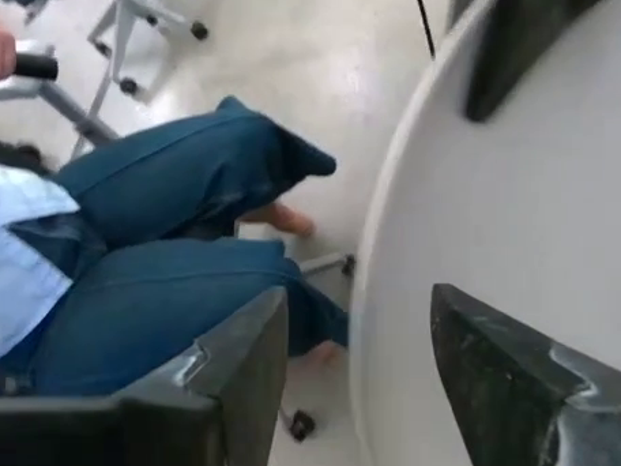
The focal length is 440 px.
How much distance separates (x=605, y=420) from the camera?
0.048 metres

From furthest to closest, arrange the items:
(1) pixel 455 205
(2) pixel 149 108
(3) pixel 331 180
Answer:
(2) pixel 149 108 > (3) pixel 331 180 > (1) pixel 455 205

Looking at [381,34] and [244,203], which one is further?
[381,34]

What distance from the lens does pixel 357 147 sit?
47.21 inches

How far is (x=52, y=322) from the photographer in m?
0.618

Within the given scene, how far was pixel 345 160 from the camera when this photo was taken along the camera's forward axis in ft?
3.964

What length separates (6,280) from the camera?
0.588 meters

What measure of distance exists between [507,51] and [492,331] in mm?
91

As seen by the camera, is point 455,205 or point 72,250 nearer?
point 455,205

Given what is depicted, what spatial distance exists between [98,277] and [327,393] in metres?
0.603

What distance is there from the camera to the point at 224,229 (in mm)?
743

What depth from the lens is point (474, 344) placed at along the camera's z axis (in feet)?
0.259

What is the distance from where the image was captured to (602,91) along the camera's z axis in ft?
0.471

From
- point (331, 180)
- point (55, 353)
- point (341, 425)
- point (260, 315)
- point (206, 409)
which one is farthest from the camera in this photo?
point (331, 180)

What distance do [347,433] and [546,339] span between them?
1.001 metres

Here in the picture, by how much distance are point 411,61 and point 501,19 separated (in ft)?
3.810

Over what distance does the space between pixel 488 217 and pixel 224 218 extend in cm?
62.0

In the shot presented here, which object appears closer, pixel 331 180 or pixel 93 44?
pixel 331 180

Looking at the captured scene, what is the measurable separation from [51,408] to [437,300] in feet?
0.262

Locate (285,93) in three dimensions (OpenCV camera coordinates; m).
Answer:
(-0.078, -0.438, 1.385)

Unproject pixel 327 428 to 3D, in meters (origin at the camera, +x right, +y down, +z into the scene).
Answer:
(0.039, 0.443, 0.999)

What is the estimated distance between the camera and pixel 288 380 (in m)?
1.074

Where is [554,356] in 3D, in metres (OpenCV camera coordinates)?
(0.038, 0.019, 0.066)
